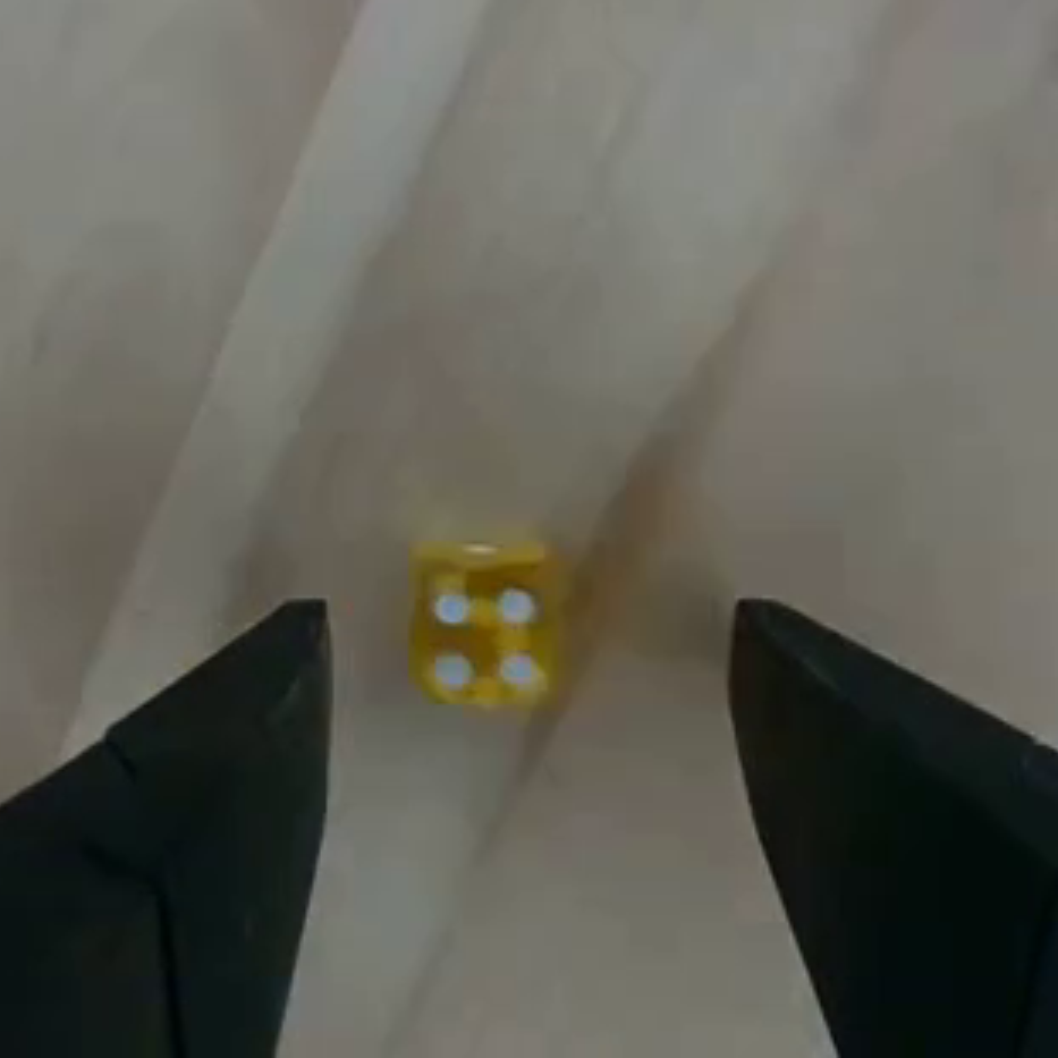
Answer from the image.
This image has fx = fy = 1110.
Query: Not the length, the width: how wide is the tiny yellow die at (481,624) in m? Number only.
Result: 0.015
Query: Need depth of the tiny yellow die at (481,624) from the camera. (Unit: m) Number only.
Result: 0.109
